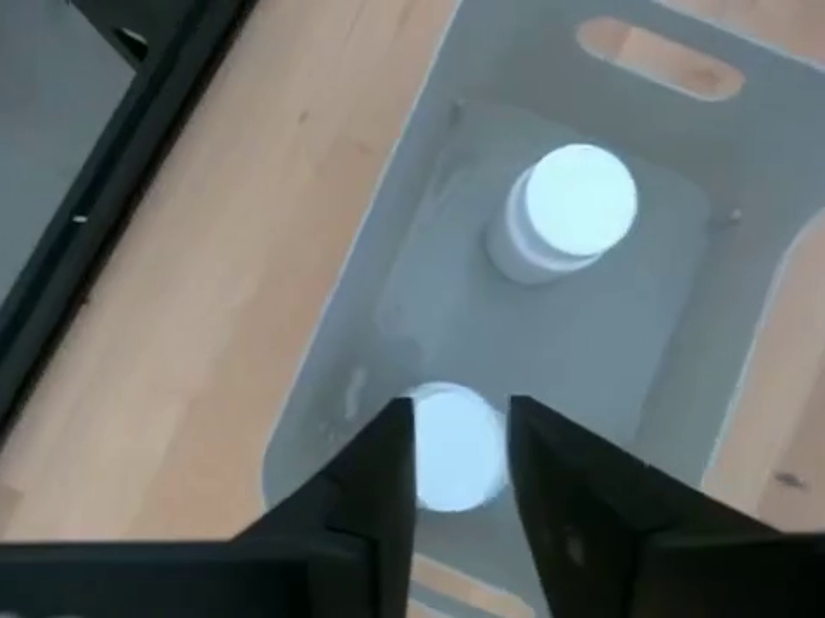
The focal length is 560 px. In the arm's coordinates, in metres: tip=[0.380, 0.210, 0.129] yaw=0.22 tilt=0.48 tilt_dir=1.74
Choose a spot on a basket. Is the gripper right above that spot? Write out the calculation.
Basket: at (677, 346)
Where the gripper would land: (433, 406)
Error right in the image ≈ 0.107 m
Error up in the image ≈ 0.022 m
Image right, in the arm's axes = (cos(yaw), sin(yaw)) = (cos(0.22), sin(0.22)) = (0.976, 0.218)
Image up, in the arm's axes = (-sin(yaw), cos(yaw)) = (-0.218, 0.976)
Move = error right × image right + error up × image up = 0.107 × (0.976, 0.218) + 0.022 × (-0.218, 0.976) = (0.100, 0.045) m
New position = tip + move = (0.380, 0.210) + (0.100, 0.045) = (0.480, 0.255) m
Distance to move = √(0.100² + 0.045²) = 0.110 m
Lined up (within 0.02 m)? 0.110 ≥ 0.02, so no
